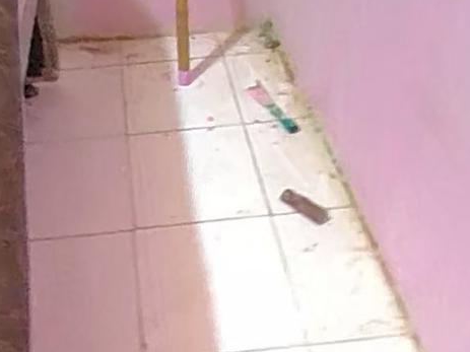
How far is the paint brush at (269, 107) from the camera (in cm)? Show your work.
Opposite edges: (251, 85), (295, 133)
True size parallel to the image plane ≈ 17.1 cm
Size in the image = √((295 − 251)² + (133 − 85)²) = 65 px
Focal length ≈ 620 px
Distance = focal length × true size ÷ size in the image = 620 × 17.1 ÷ 65 = 163.1 cm
